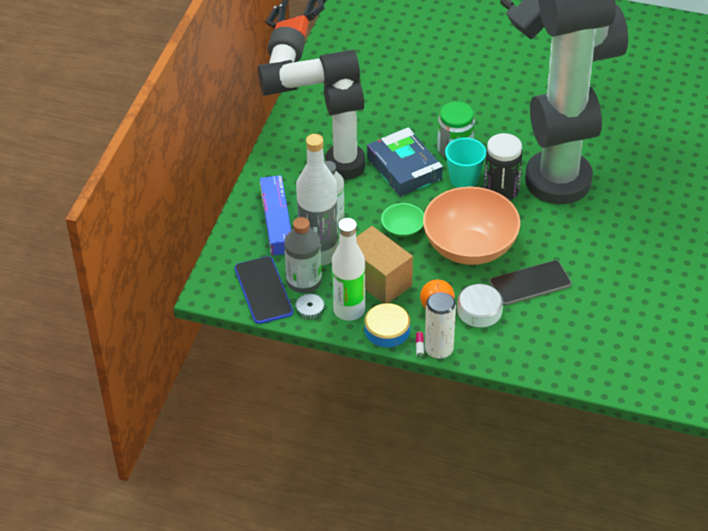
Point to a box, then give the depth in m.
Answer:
(404,162), 3.316 m

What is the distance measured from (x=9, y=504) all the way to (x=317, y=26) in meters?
1.259

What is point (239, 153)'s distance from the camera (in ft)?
12.834

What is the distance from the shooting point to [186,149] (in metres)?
3.524

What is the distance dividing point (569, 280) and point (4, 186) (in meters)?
1.735

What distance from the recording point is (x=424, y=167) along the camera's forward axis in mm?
3306

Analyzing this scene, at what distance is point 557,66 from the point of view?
307.0 centimetres

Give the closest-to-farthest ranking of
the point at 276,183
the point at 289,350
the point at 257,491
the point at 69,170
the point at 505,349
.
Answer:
the point at 505,349
the point at 276,183
the point at 257,491
the point at 289,350
the point at 69,170

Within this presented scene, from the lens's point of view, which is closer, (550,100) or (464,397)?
(550,100)

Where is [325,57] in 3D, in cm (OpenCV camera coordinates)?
(-5.5, -40.7, 318.1)

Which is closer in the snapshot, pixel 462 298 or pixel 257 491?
pixel 462 298

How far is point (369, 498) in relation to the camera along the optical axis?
3.565 meters

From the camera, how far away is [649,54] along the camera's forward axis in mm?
3594

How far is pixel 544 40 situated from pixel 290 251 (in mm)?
923

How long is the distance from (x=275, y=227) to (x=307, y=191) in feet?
0.605

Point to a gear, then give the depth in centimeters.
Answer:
(310,307), 309.0 centimeters

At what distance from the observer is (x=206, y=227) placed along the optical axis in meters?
3.777

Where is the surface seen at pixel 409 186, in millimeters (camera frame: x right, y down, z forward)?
(113, -159, 3297)

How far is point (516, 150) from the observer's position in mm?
3207
